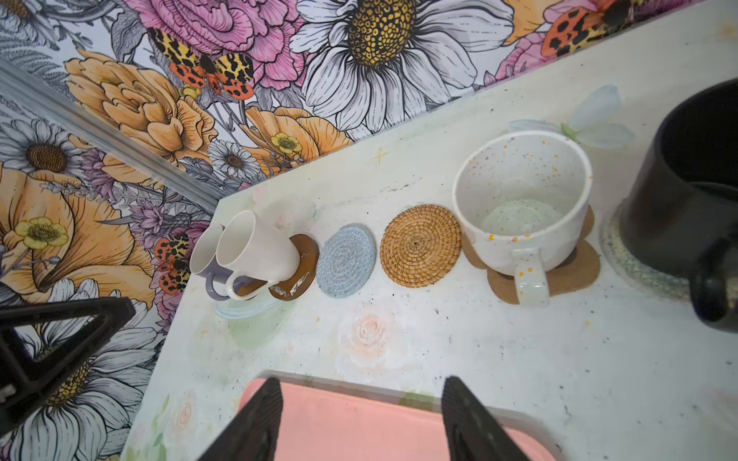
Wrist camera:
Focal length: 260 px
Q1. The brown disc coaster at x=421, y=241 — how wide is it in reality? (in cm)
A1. 10.4

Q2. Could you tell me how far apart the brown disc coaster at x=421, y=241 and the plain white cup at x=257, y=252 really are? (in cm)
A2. 21.7

